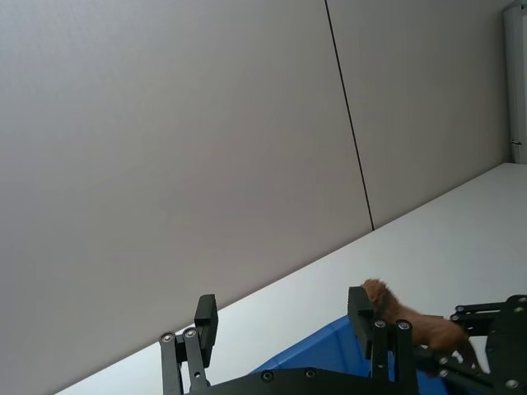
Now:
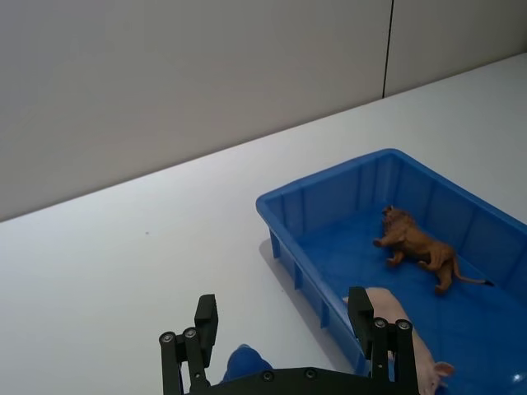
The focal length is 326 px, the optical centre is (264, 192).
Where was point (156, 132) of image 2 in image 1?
[162, 301]
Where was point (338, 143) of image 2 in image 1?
[332, 287]
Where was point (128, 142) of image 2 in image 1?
[136, 315]
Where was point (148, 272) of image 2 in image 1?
out of view
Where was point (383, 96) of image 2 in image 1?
[373, 228]
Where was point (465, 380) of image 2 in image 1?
out of view
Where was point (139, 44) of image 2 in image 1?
[142, 232]
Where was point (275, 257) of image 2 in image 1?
out of view
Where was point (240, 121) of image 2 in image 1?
[238, 277]
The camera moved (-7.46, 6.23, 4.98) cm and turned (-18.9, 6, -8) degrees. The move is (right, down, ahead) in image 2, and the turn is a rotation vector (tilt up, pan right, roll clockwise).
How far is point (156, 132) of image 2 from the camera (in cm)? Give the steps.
Same point in image 1: (162, 301)
Lens distortion: small
Corrected for the turn = (162, 301) rotated by (18.9, -6, 8) degrees = (122, 175)
Disparity in y = 175 − 132 = 43 px
Pixels from centre = 175 − 192 = -17 px
Depth = (focal length × move down − pixels from centre × move ahead) / disparity = (326 × 6.23 − (-17) × 4.98) / 43 = (2030.98 − (-84.66)) / 43 = 2115.64 / 43 = 49.2 cm
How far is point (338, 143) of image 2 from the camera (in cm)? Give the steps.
Same point in image 1: (332, 287)
Lens distortion: small
Corrected for the turn = (332, 287) rotated by (18.9, -6, 8) degrees = (289, 182)
Disparity in x = 289 − 338 = -49 px
Pixels from centre = 289 − 264 = 25 px
Depth = (focal length × move right − pixels from centre × move ahead) / disparity = (326 × (-7.46) − 25 × 4.98) / (-49) = (-2431.96 − 124.5) / (-49) = -2556.46 / (-49) = 52.2 cm
